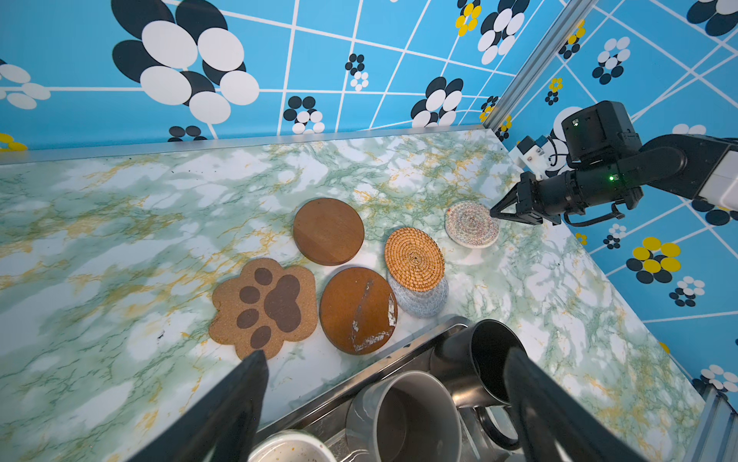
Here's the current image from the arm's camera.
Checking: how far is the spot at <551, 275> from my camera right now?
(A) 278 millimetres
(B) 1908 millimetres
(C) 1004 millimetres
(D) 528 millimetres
(D) 528 millimetres
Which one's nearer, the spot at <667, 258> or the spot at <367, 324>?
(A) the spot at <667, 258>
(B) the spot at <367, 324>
(B) the spot at <367, 324>
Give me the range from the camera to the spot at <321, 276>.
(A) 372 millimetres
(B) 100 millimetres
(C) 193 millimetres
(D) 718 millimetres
(A) 372 millimetres
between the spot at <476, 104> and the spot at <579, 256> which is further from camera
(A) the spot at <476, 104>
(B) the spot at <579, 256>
(A) the spot at <476, 104>
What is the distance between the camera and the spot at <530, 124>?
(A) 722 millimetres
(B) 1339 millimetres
(A) 722 millimetres
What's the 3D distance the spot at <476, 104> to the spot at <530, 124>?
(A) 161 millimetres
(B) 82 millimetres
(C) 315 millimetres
(A) 161 millimetres
